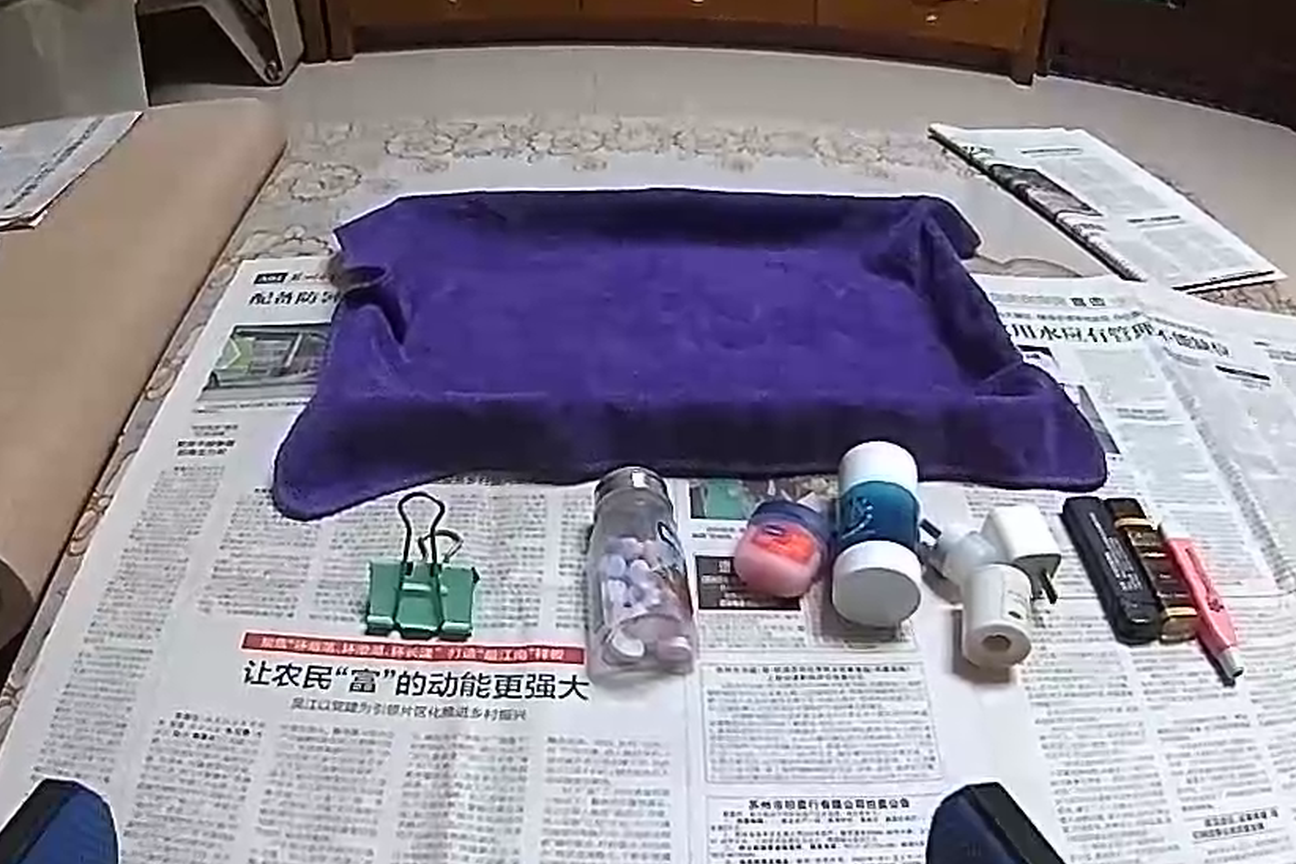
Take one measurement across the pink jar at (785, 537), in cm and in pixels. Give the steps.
True size ≈ 4.3 cm
Endpoints: (764, 599), (799, 501)
Size in the image = sqrt((799 - 764)^2 + (599 - 501)^2) = 104 px
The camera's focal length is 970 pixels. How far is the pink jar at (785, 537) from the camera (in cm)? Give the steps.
Distance from the camera = focal length * true size / size in the image = 970 * 4.3 / 104 = 40.1 cm
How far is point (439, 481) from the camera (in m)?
0.434
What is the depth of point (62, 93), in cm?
136.7
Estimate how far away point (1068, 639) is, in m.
0.354
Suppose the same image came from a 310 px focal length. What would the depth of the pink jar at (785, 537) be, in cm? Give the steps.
Distance from the camera = focal length * true size / size in the image = 310 * 4.3 / 104 = 12.8 cm
